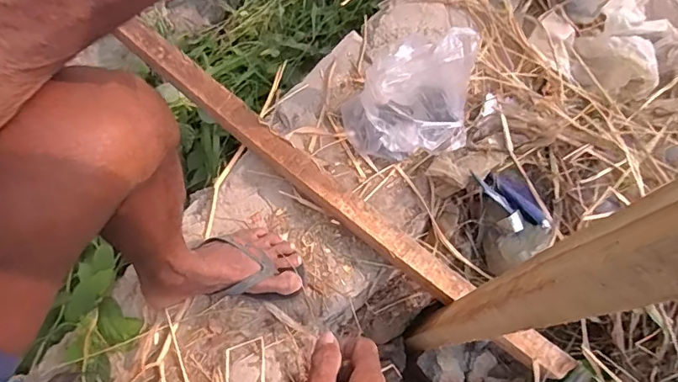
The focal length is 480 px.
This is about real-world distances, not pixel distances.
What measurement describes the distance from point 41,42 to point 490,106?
700 millimetres

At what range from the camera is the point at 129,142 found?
12.79 inches

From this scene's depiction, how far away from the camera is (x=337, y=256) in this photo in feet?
2.585

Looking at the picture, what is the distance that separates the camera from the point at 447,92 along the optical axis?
0.749m

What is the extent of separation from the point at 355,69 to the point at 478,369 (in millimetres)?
583

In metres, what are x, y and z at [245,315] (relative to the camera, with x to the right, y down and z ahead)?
(-0.146, 0.194, 0.749)

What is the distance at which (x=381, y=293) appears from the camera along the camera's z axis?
84.2cm

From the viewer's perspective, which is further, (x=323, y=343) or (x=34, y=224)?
(x=323, y=343)

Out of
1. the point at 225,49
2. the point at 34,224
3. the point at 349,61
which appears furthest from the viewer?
the point at 225,49

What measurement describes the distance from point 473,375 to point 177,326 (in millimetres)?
498

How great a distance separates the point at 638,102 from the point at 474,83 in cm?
27.4

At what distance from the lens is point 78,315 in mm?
742

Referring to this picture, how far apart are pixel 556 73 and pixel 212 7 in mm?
1097

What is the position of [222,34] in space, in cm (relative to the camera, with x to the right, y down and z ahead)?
(-34.9, -46.7, 144.2)

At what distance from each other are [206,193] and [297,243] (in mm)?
193

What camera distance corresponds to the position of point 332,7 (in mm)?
1504

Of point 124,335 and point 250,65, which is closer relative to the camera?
point 124,335

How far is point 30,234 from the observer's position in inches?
13.21

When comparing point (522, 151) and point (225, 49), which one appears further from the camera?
point (225, 49)

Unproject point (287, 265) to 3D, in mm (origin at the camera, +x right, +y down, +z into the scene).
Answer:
(-81, 116, 751)

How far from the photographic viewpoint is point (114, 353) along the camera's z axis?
722 millimetres

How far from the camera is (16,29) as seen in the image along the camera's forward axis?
26.0 cm

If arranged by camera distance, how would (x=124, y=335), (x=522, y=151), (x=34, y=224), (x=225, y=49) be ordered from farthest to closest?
(x=225, y=49)
(x=522, y=151)
(x=124, y=335)
(x=34, y=224)
